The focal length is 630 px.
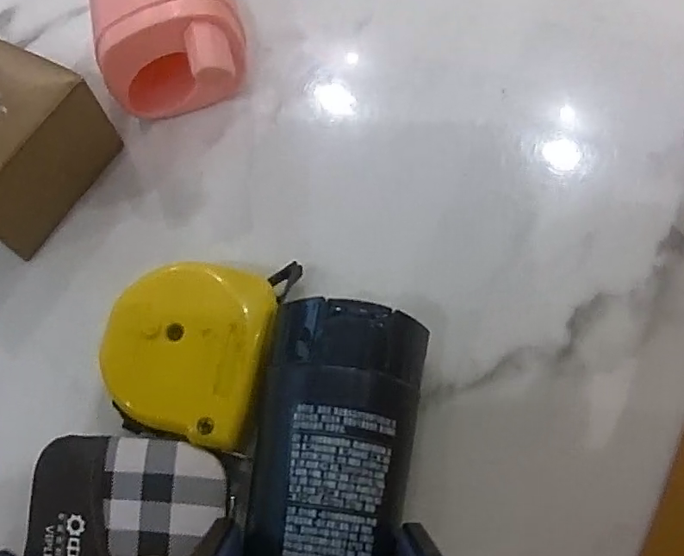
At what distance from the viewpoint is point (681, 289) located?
0.20 m

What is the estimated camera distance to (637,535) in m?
0.17

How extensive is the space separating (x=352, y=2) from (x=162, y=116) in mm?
94

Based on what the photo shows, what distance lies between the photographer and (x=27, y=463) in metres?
0.19

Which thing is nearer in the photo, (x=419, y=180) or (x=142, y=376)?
(x=142, y=376)

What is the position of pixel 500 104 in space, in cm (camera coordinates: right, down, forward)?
(5.9, -6.6, 23.2)

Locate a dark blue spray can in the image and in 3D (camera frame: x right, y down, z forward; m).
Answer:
(332,462), at (-0.002, 0.038, 0.131)

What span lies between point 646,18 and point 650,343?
15.4cm

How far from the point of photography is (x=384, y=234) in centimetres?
21.3

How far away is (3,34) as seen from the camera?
0.893 feet

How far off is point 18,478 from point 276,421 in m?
0.11

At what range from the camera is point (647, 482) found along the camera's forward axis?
0.576ft

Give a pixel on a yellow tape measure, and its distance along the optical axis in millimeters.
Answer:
(183, 359), 177 millimeters

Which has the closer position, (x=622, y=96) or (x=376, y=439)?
(x=376, y=439)

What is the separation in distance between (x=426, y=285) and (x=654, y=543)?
0.346 feet

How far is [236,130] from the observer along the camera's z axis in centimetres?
23.3

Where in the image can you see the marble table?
[503,21]

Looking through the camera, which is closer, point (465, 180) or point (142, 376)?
point (142, 376)

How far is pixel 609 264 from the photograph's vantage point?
204mm

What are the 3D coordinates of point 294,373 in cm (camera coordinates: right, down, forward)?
(-1.0, 2.1, 14.0)

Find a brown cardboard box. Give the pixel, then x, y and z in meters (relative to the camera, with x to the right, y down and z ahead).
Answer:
(12, 142), at (-0.105, -0.047, 0.187)
